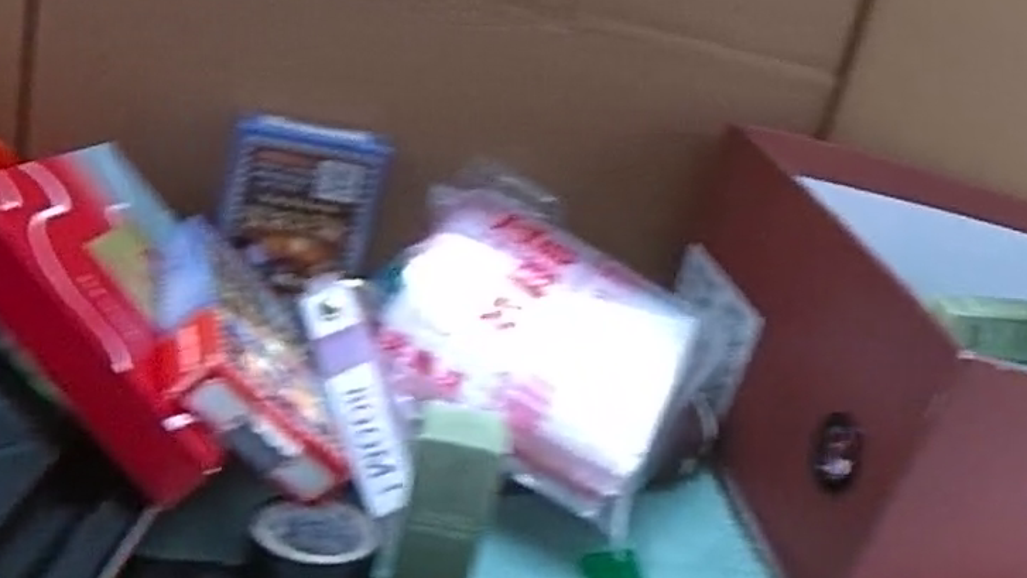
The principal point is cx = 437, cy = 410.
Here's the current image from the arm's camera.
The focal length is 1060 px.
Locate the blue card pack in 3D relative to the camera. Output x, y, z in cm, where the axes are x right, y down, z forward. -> (-6.2, -8.9, 40.2)
